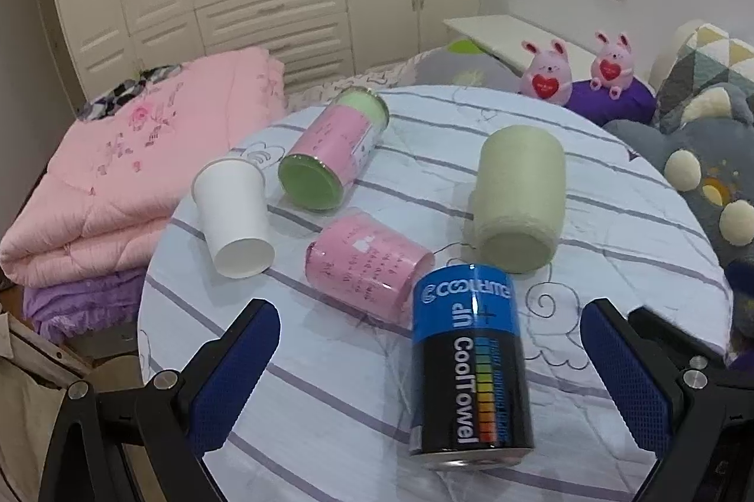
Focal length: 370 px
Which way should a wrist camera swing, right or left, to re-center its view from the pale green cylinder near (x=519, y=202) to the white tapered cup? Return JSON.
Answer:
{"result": "left"}
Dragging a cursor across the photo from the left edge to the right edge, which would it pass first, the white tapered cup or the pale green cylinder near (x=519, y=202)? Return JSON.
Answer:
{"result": "the white tapered cup"}
